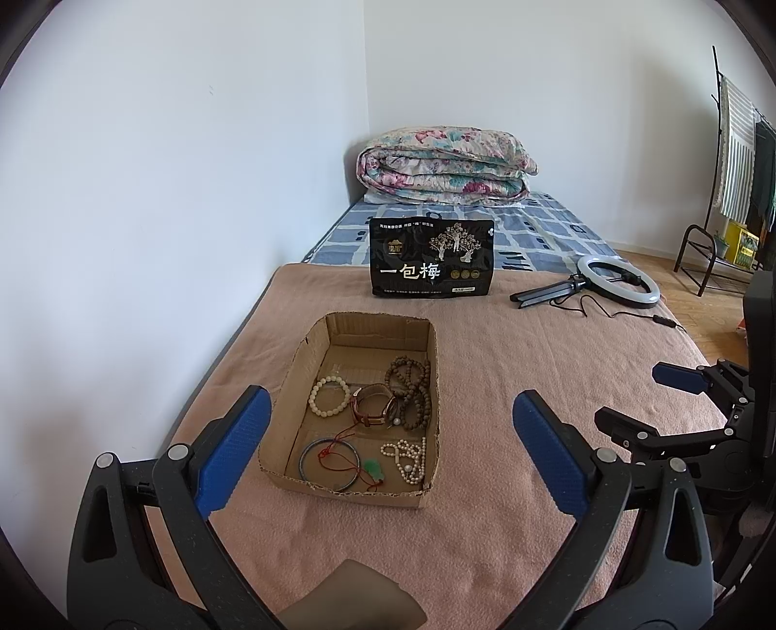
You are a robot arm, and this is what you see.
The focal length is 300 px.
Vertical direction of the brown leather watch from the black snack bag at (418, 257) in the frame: down
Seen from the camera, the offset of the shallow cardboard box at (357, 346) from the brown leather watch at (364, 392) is 19 mm to the left, 49 mm up and 86 mm forward.
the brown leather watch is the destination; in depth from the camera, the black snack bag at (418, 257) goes closer
